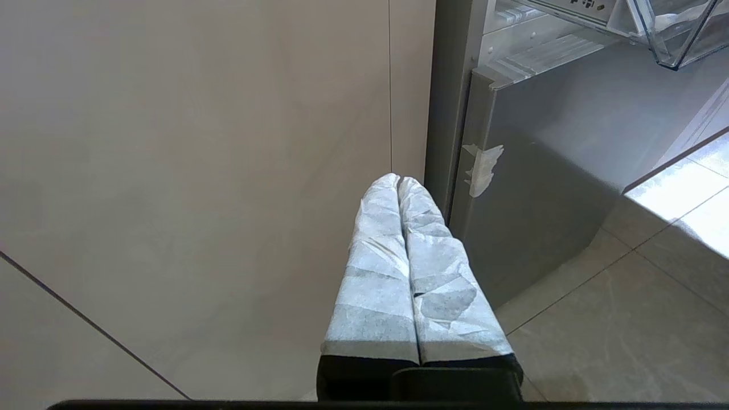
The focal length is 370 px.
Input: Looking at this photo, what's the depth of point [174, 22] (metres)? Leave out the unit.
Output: 0.322
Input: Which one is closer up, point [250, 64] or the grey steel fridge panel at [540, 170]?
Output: point [250, 64]
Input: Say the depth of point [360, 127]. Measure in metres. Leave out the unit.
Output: 0.507
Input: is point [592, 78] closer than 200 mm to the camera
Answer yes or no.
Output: No
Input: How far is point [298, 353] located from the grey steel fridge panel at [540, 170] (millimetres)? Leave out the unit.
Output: 636
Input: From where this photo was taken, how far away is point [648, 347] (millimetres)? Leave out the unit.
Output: 1034
